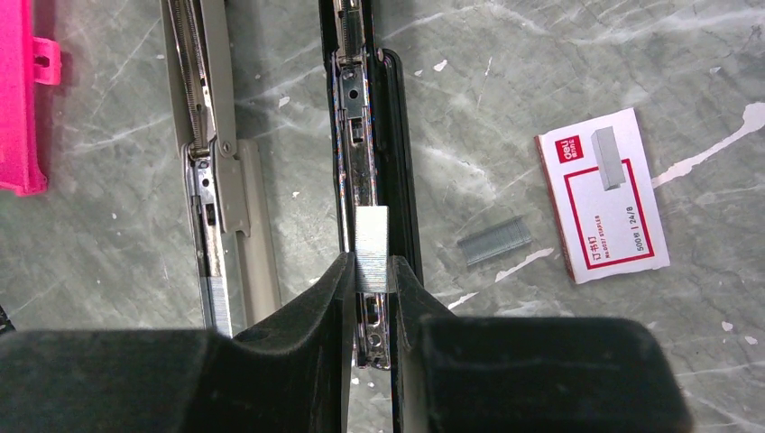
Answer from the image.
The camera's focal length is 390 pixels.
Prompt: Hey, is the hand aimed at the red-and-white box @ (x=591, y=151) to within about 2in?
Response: nope

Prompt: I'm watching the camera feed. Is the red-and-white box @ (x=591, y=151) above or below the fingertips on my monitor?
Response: above

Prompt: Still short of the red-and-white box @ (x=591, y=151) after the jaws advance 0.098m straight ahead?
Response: nope

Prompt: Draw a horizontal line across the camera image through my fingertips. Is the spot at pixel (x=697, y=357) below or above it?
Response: below

